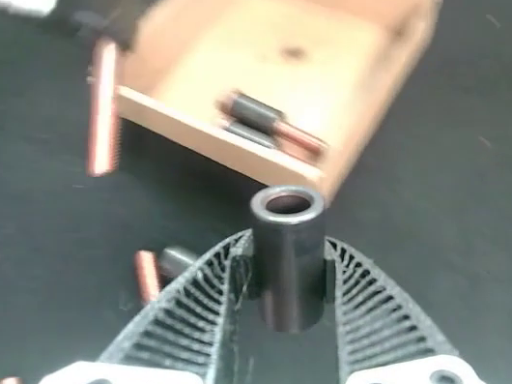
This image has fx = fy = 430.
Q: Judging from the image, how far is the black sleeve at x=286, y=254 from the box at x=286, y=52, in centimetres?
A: 22.2 centimetres.
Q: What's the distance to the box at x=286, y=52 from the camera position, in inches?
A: 12.1 inches.
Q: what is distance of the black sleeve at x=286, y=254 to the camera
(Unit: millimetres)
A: 115 millimetres.
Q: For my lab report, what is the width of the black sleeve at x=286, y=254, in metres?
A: 0.020 metres.
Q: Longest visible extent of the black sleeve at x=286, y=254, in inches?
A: 1.7 inches.
